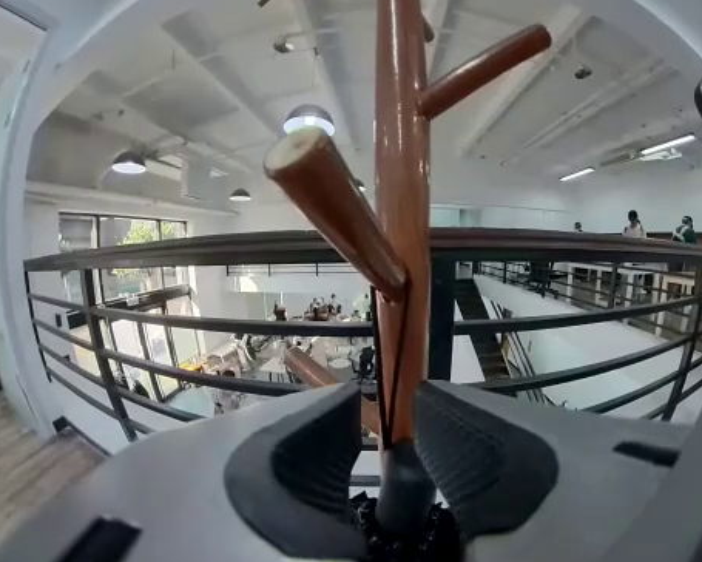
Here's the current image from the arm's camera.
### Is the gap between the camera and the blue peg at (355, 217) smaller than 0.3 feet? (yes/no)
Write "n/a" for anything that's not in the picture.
n/a

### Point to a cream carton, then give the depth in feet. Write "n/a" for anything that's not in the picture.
n/a

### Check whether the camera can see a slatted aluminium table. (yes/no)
No.

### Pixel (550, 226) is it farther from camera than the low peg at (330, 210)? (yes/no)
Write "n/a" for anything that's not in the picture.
Yes.

